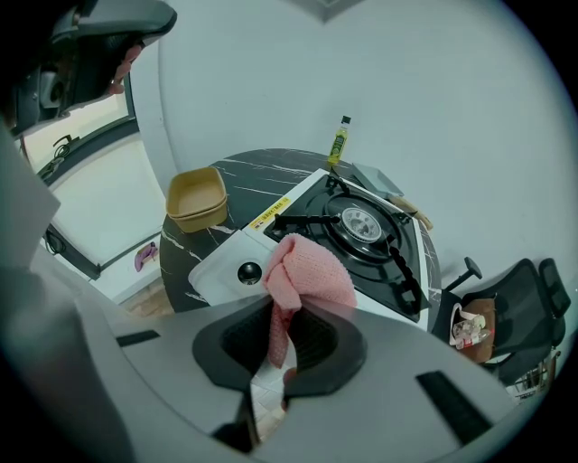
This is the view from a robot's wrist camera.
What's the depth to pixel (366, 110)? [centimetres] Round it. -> 58 cm
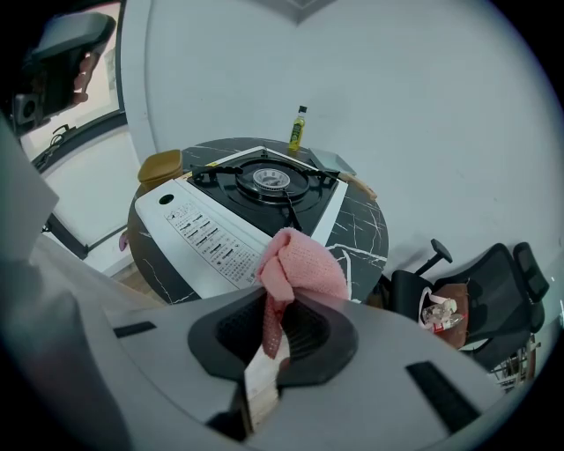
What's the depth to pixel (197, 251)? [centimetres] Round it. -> 12 cm
